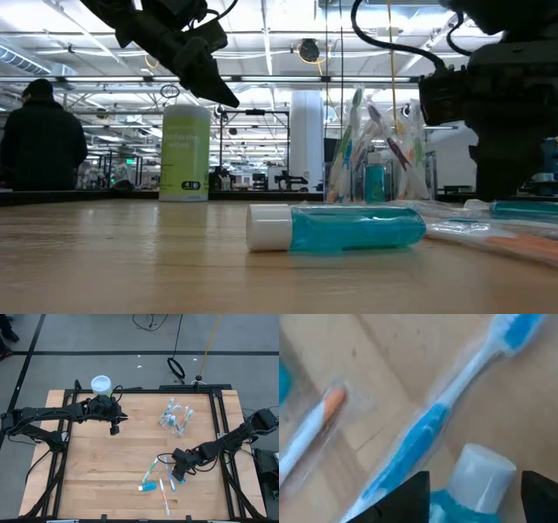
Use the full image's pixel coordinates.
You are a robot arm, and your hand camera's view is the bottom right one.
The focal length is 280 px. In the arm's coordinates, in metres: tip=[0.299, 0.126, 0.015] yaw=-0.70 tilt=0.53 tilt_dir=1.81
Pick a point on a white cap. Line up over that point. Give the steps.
White cap: at (472, 502)
Where the gripper would land: (476, 480)
Error right in the picture ≈ -0.001 m
Error up in the picture ≈ -0.009 m
Picture right, in the arm's axes = (cos(yaw), sin(yaw)) = (cos(-0.70), sin(-0.70)) = (0.765, -0.644)
Picture up, in the arm's axes = (-sin(yaw), cos(yaw)) = (0.644, 0.765)
Move = error right × picture right + error up × picture up = -0.001 × (0.765, -0.644) + (-0.009) × (0.644, 0.765) = (-0.007, -0.006) m
Goal = tip + move = (0.299, 0.126) + (-0.007, -0.006) = (0.292, 0.120) m
Distance to move = √((-0.007)² + (-0.006)²) = 0.009 m
Already lined up (within 0.02 m)? 0.009 < 0.02, so yes
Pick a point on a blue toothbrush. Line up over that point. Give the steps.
Blue toothbrush: at (447, 407)
Where the gripper would land: (476, 480)
Error right in the picture ≈ -0.017 m
Error up in the picture ≈ 0.030 m
Picture right, in the arm's axes = (cos(yaw), sin(yaw)) = (cos(-0.70), sin(-0.70)) = (0.765, -0.644)
Picture up, in the arm's axes = (-sin(yaw), cos(yaw)) = (0.644, 0.765)
Move = error right × picture right + error up × picture up = -0.017 × (0.765, -0.644) + 0.030 × (0.644, 0.765) = (0.006, 0.034) m
Goal = tip + move = (0.299, 0.126) + (0.006, 0.034) = (0.305, 0.160) m
Distance to move = √(0.006² + 0.034²) = 0.035 m
Already lined up (within 0.02 m)? 0.035 ≥ 0.02, so no
